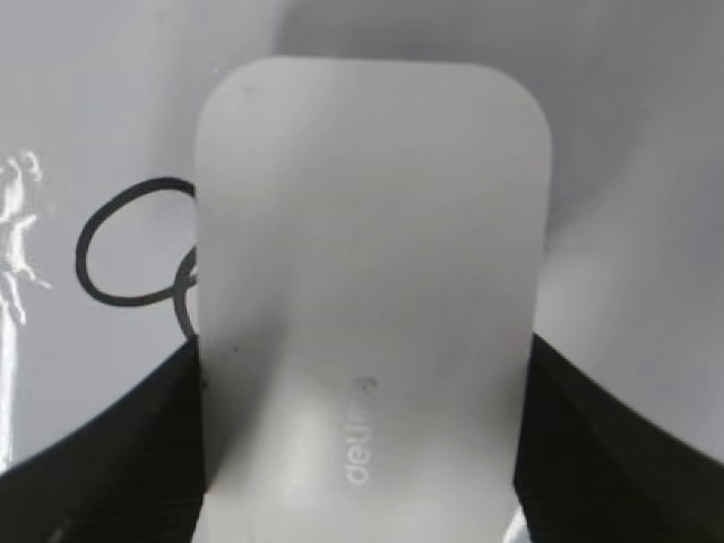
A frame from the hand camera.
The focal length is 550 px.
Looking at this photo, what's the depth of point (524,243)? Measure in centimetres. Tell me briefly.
9.8cm from the camera.
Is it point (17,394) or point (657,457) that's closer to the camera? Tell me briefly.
I'd say point (657,457).
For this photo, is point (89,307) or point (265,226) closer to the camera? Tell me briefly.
Point (265,226), by the look of it.
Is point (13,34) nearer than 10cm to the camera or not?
no
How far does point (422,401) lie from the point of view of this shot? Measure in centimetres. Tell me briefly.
It's 10.5cm away.
